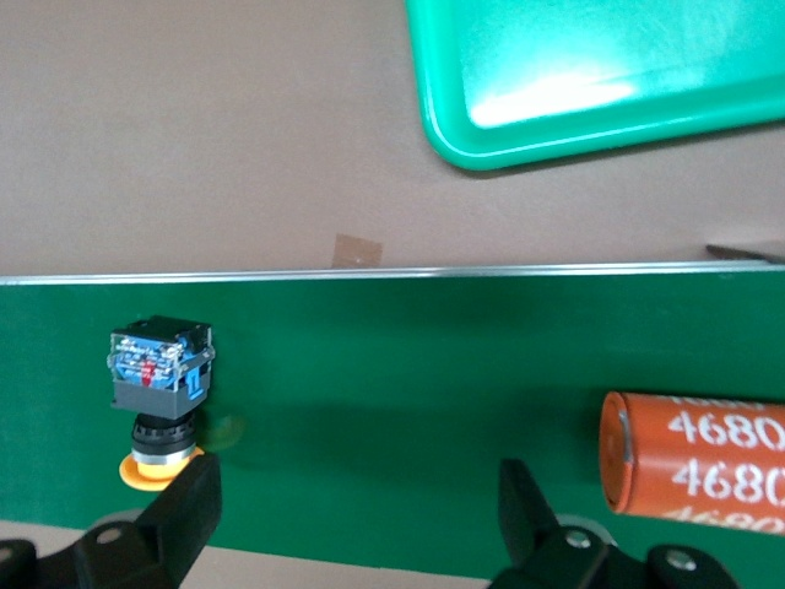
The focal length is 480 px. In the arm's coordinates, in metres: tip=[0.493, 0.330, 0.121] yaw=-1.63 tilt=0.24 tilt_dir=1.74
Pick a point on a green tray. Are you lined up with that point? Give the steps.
Green tray: at (532, 80)
Going straight down, the gripper lands at: (400, 405)
Offset right in the image ~ 0.058 m
Offset up in the image ~ 0.155 m
Image right, in the arm's axes = (cos(yaw), sin(yaw)) = (cos(-1.63), sin(-1.63)) = (-0.059, -0.998)
Image up, in the arm's axes = (-sin(yaw), cos(yaw)) = (0.998, -0.059)
Move = offset right * image right + offset up * image up = 0.058 * (-0.059, -0.998) + 0.155 * (0.998, -0.059) = (0.151, -0.067) m
New position = tip + move = (0.493, 0.330) + (0.151, -0.067) = (0.644, 0.263) m
Distance to move = sqrt(0.151**2 + (-0.067)**2) = 0.165 m
Lined up (within 0.02 m)? 0.165 >= 0.02, so no
